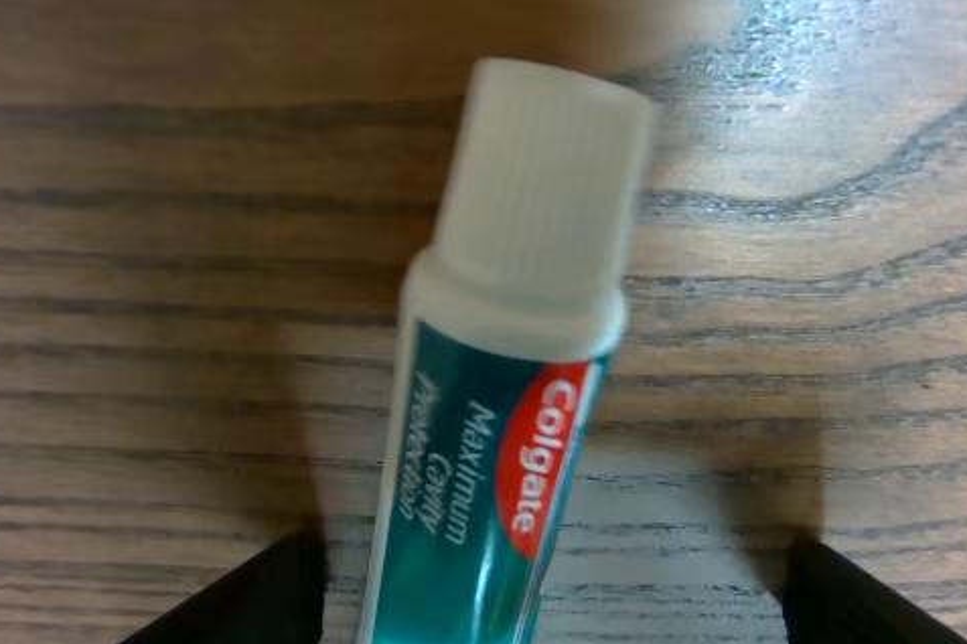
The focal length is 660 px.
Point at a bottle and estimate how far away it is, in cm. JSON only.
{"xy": [511, 310], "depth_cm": 6.6}
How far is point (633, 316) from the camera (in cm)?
8.1
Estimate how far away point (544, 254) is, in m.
0.066
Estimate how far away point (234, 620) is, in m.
0.070
